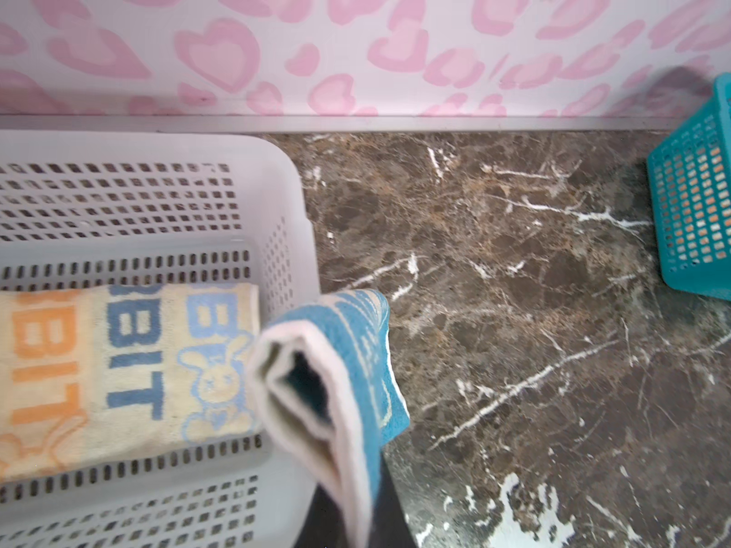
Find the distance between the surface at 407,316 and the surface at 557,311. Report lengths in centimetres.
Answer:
19.3 cm.
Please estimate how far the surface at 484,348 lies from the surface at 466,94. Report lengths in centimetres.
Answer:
29.7 cm.
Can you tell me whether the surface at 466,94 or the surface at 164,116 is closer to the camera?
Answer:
The surface at 164,116.
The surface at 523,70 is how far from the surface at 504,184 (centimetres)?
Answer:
12.5 cm.
